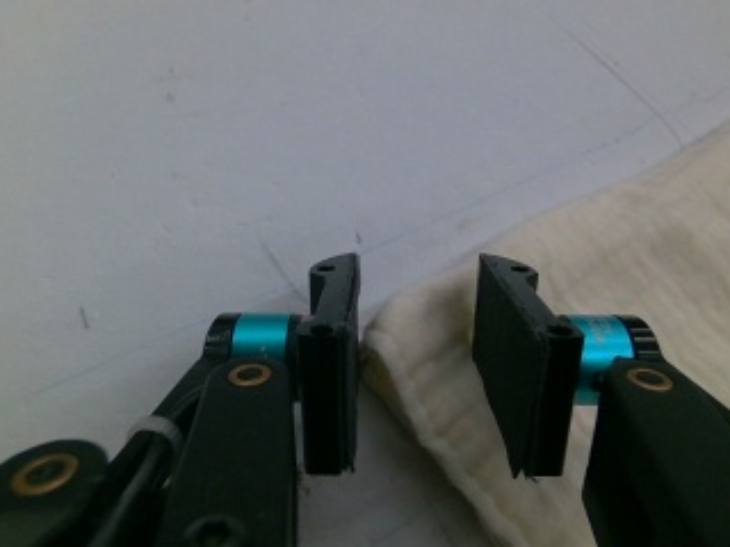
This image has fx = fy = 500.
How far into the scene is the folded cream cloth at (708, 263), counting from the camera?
Somewhere near 140 mm.
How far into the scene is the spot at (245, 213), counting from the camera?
Somewhere near 128 mm.
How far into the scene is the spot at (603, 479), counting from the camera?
Somewhere near 68 mm.
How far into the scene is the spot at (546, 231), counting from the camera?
Somewhere near 125 mm.
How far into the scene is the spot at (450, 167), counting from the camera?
Somewhere near 146 mm.
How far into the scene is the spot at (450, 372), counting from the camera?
Somewhere near 95 mm.
